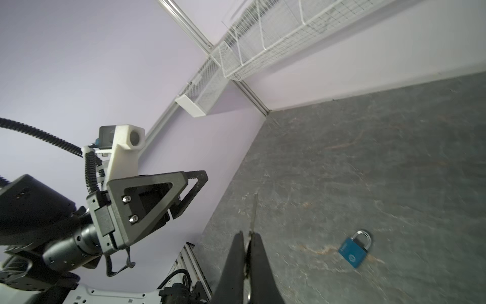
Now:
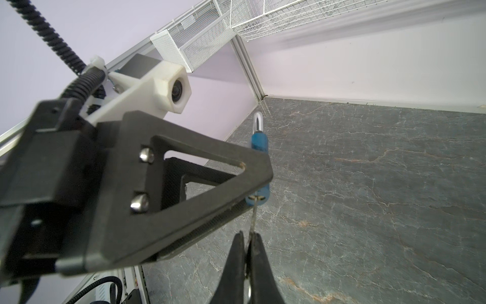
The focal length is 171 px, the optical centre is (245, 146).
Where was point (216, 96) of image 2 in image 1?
[229, 123]
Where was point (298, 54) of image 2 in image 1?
[283, 74]
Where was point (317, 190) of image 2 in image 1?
[314, 176]
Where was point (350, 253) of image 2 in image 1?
[339, 215]
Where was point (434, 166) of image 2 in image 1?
[396, 134]
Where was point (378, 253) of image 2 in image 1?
[358, 210]
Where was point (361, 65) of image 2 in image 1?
[331, 70]
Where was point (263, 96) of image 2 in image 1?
[268, 112]
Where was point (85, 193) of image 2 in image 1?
moved
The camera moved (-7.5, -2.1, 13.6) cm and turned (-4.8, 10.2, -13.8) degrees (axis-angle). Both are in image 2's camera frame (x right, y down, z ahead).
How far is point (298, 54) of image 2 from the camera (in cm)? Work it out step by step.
Match in image 1: (283, 74)
Lens distortion: small, but non-square pixels can throw off triangulation
Estimated depth ≈ 56.3 cm
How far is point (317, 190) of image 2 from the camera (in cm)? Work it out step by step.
Match in image 1: (314, 176)
Lens distortion: small
Corrected for the turn = (314, 176) rotated by (4.8, -10.2, 13.8) degrees = (273, 171)
Shift in x = 273 - 317 = -44 px
Pixels from centre = 273 - 245 = 28 px
Depth = (focal length × move right - pixels from centre × move ahead) / shift = (171 × (-7.5) - 28 × 13.6) / (-44) = (-1282.5 - 380.8) / (-44) = -1663.3 / (-44) = 37.8 cm
